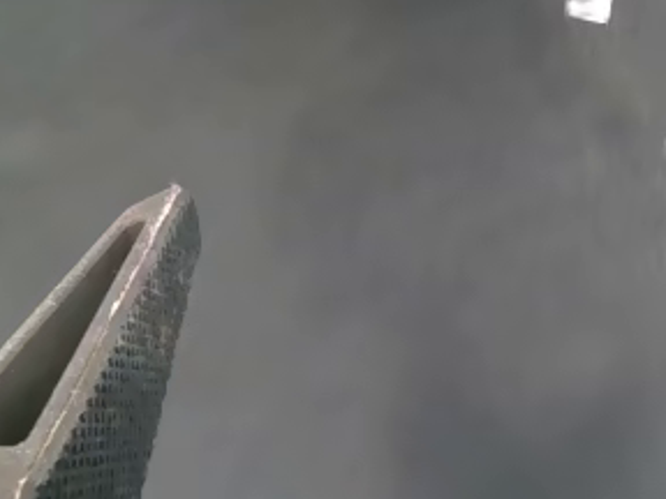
From where the picture was taken, the point at 336,474 is about 26.1 cm away.
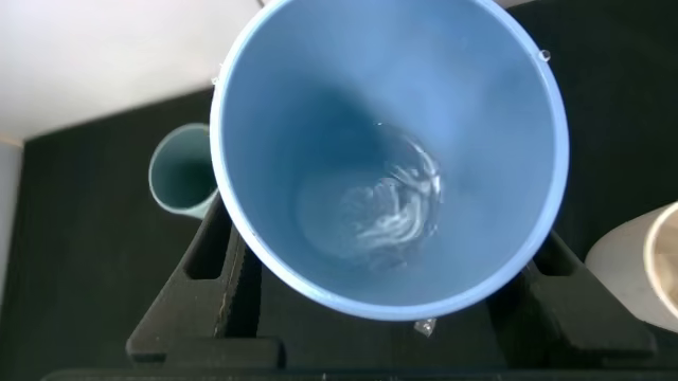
From where the picture was taken, the point at 594,223 is about 26.9 cm away.
